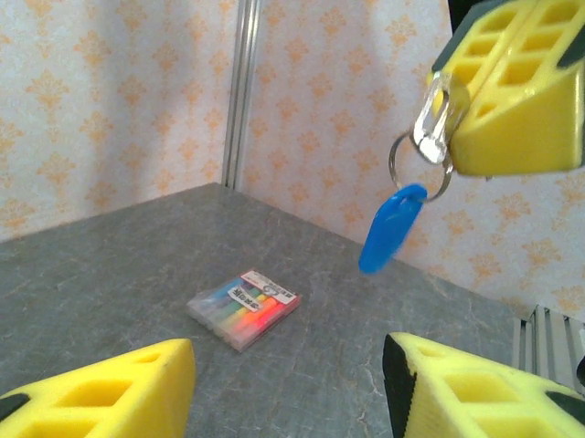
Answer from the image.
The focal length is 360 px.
Please report the distance between the lens and the surface at (524, 370). Report lengths in inches.
19.8 inches.
Please report the distance between the lens and the surface at (58, 130). Report lengths in inches.
22.3 inches.
Please report the distance between the lens and the silver key at (437, 119). Report lengths in inches.
4.2 inches.
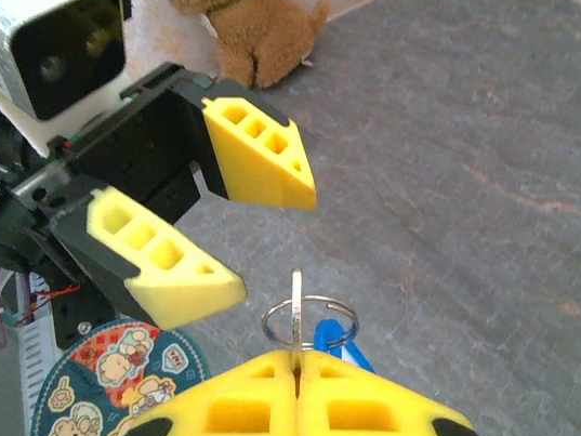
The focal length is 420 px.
Please report the distance between the lens and the surface at (357, 278). Report lengths in inches.
17.2 inches.
Please report the distance between the lens and the surface at (463, 273). Report lengths in inches.
16.4 inches.
Please report the distance between the lens and the surface at (82, 293). Report lengths in inches.
19.2 inches.
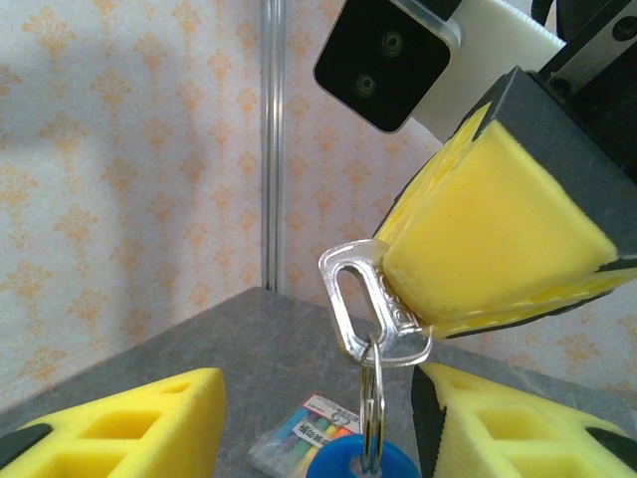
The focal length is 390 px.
Please report the distance between the lens and the silver key at (373, 314). Report lengths in inches.
2.9 inches.
Please report the distance between the lens and the surface at (275, 340). Report lengths in inches.
27.3 inches.
Please report the distance between the lens and the surface at (186, 248). Report lengths in inches.
28.7 inches.
